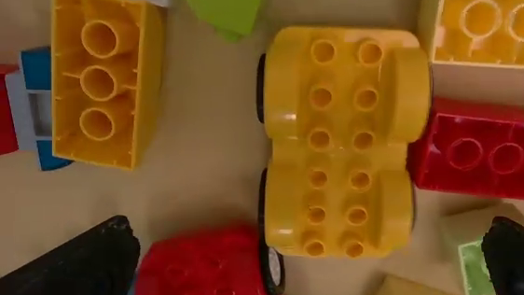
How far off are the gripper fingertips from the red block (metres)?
0.089
